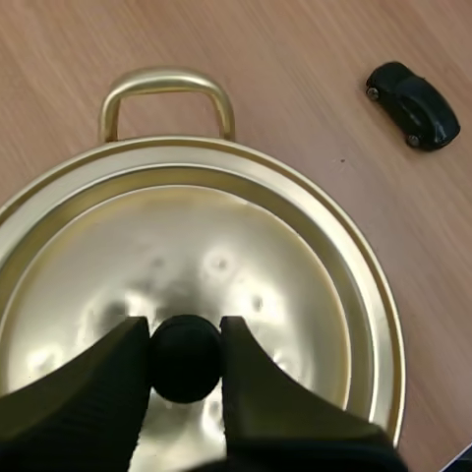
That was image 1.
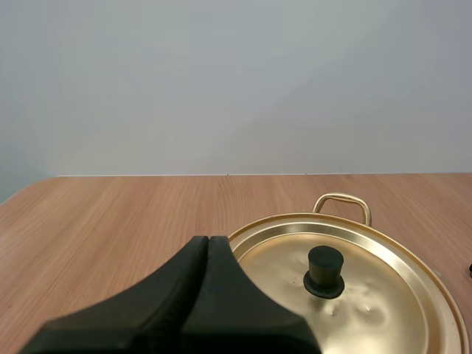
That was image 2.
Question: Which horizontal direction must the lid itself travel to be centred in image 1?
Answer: Right.

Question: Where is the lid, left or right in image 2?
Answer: Right.

